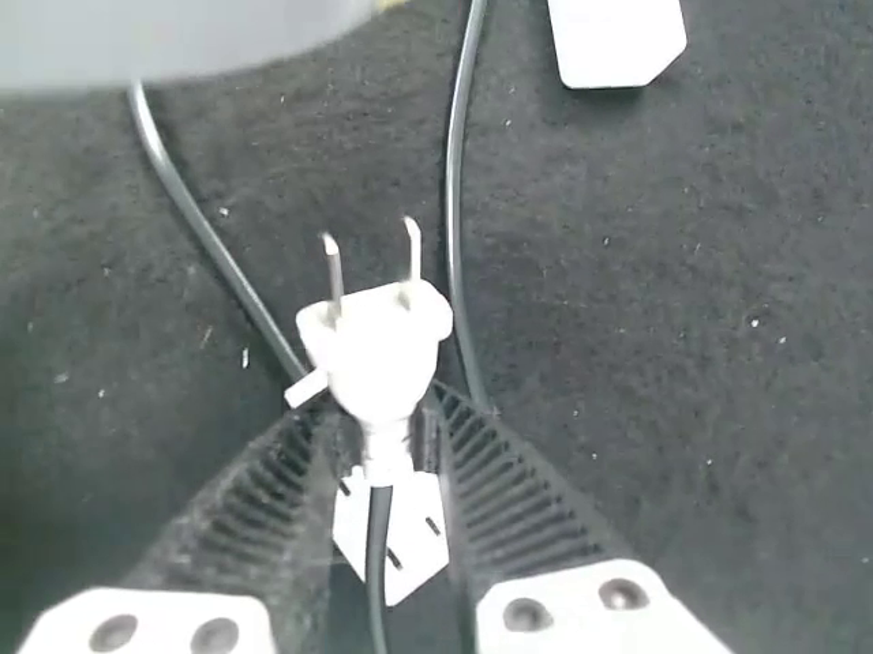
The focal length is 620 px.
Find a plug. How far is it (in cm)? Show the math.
Position in the image: (371, 341)
Edge pixels: (298, 325), (436, 364)
Span in the image = √((436 - 298)² + (364 - 325)²) = 143 px
Real span ≈ 2.7 cm
Depth = focal length × real span / span in the image = 620 × 2.7 / 143 = 11.7 cm
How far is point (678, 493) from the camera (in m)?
0.182
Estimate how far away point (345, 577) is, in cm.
16.2
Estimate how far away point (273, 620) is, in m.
0.074
